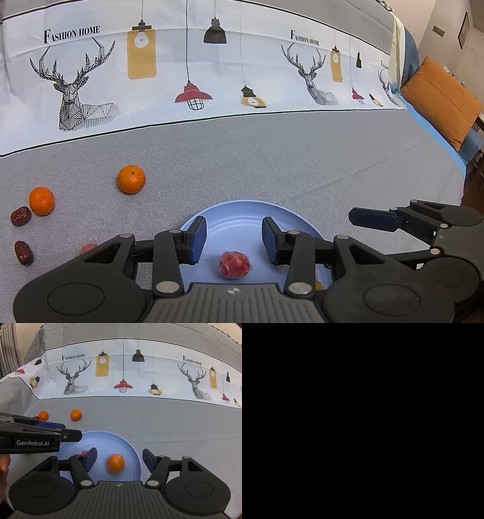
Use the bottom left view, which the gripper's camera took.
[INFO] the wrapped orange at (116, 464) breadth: 37mm
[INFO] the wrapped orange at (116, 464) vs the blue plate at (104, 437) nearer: The wrapped orange
